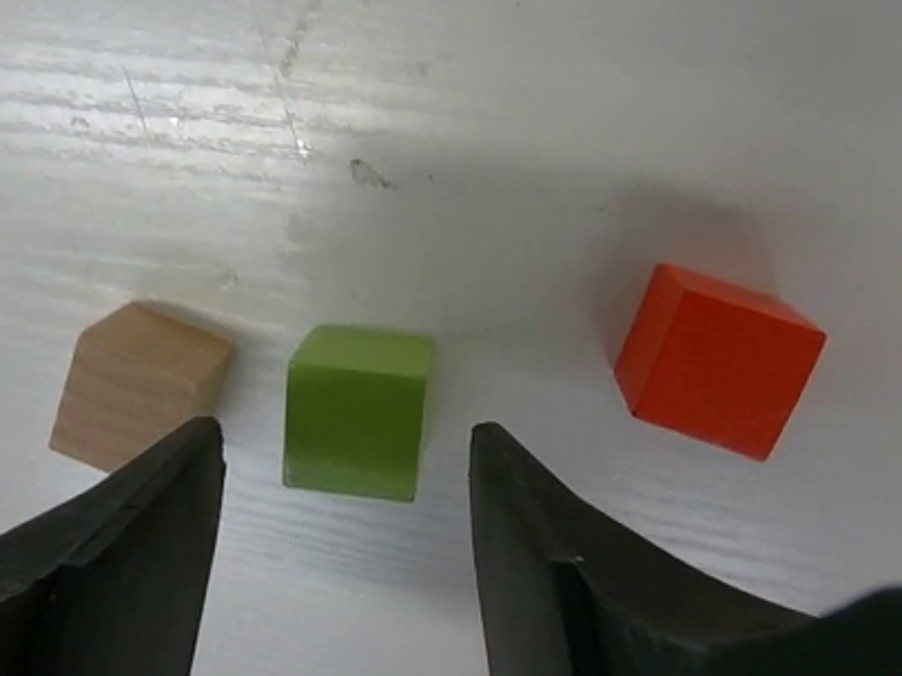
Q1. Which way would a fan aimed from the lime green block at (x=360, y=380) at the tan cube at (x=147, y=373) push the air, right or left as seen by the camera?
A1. left

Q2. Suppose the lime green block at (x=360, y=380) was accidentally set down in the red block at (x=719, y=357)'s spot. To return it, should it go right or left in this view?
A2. left

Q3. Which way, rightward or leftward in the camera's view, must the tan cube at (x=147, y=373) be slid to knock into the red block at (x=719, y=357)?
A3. rightward

